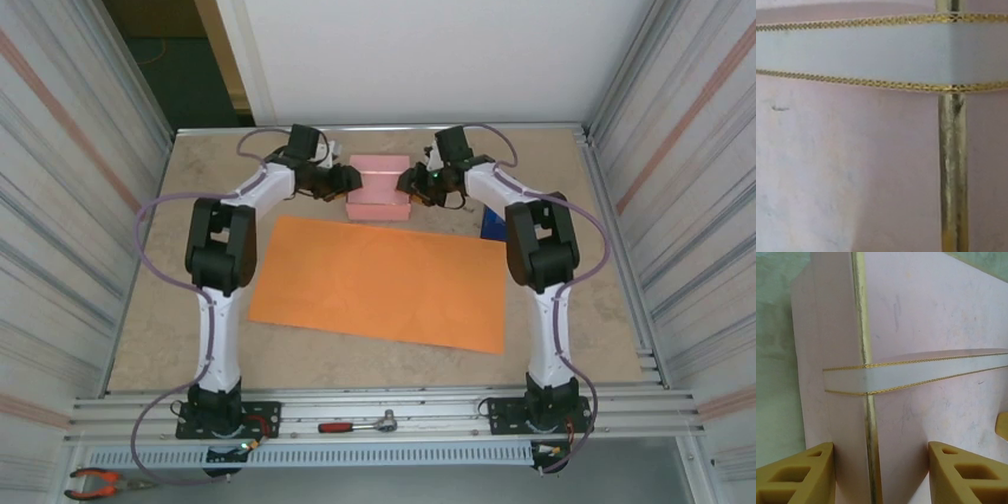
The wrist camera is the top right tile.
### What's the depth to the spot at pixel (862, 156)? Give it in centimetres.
Maybe 8.3 centimetres.

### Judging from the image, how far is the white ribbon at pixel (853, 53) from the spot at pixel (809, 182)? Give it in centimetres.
Somewhere around 3.3 centimetres.

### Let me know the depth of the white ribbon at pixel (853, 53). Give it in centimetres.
It's 7.9 centimetres away.

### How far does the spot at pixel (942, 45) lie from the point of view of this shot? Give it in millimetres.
The depth is 63 millimetres.

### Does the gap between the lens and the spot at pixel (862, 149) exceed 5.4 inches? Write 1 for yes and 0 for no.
0

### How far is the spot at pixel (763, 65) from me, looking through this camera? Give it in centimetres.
About 10.7 centimetres.

